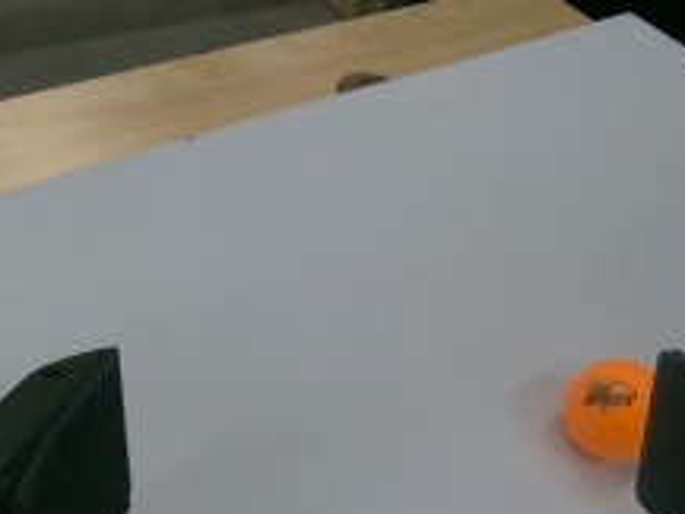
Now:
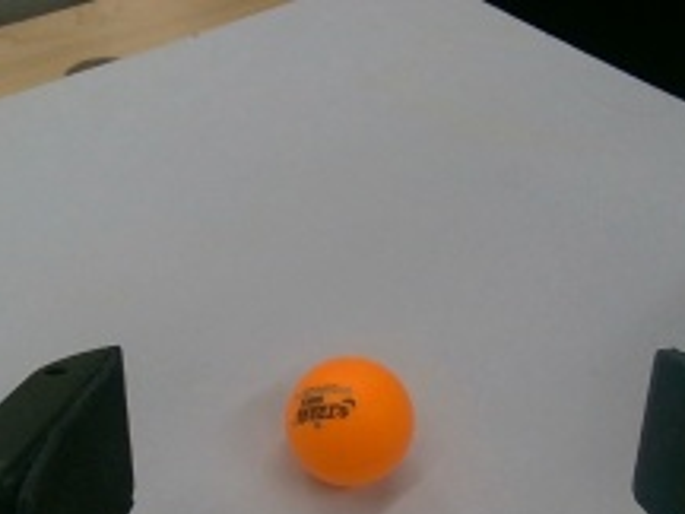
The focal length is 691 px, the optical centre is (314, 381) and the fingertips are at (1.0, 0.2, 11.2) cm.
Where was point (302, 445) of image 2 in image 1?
[581, 423]
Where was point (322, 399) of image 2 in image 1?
[610, 389]
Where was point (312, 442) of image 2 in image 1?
[594, 422]
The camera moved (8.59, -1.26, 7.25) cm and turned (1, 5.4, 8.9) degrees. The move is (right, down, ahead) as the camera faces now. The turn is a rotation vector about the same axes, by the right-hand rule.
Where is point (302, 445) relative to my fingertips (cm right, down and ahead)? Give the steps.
In image 1: (581, 423)
Lens distortion: small
Without the rotation = (581, 423) rotated by (-1, -5.4, -8.9) degrees = (513, 398)
Shift in x = 513 - 302 = 211 px
Pixels from centre = 513 - 314 = 199 px
Depth = (focal length * move right - pixels from centre * move ahead) / shift = (691 * 8.59 - 199 * 7.25) / 211 = (5935.69 - 1442.75) / 211 = 4492.94 / 211 = 21.3 cm
Right of the camera = (x - centre x) * depth / focal length = (302 - 314) * 21.3 / 691 = -0.4 cm
Down from the camera = (y - centre y) * depth / focal length = (445 - 381) * 21.3 / 691 = 2.0 cm
Offset = (right, down, depth) - fingertips = (-0.4, 2.0, 21.3) - (1.0, 0.2, 11.2) = (-1.4, 1.8, 10.1) cm
Between the fingers? no
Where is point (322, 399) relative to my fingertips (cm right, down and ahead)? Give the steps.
In image 1: (610, 389)
Lens distortion: small
Without the rotation = (610, 389) rotated by (-1, -5.4, -8.9) degrees = (535, 361)
Shift in x = 535 - 322 = 213 px
Pixels from centre = 535 - 314 = 221 px
Depth = (focal length * move right - pixels from centre * move ahead) / shift = (691 * 8.59 - 221 * 7.25) / 213 = (5935.69 - 1602.25) / 213 = 4333.44 / 213 = 20.3 cm
Right of the camera = (x - centre x) * depth / focal length = (322 - 314) * 20.3 / 691 = 0.2 cm
Down from the camera = (y - centre y) * depth / focal length = (399 - 381) * 20.3 / 691 = 0.5 cm
Offset = (right, down, depth) - fingertips = (0.2, 0.5, 20.3) - (1.0, 0.2, 11.2) = (-0.8, 0.3, 9.1) cm
Between the fingers? no
